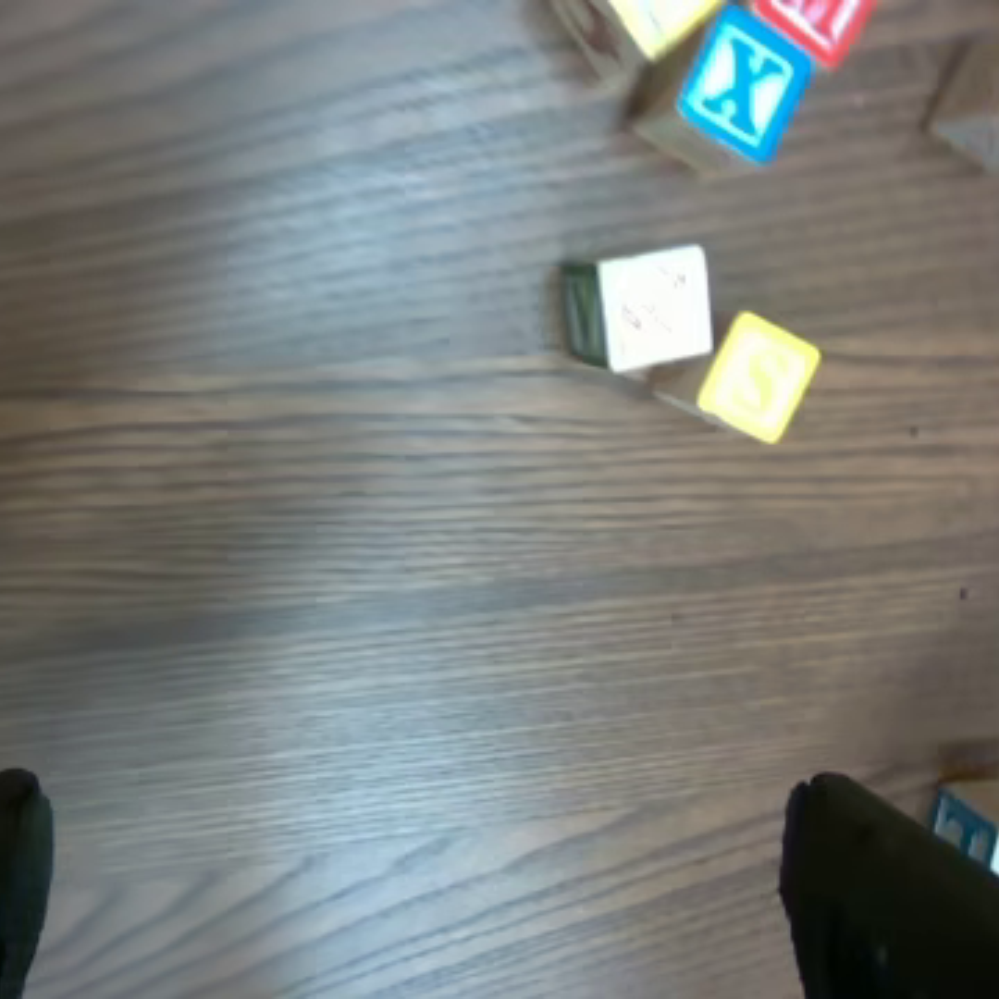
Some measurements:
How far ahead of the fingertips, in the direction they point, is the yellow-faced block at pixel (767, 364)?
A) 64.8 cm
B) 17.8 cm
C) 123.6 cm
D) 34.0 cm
B
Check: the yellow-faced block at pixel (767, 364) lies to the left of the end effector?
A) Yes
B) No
B
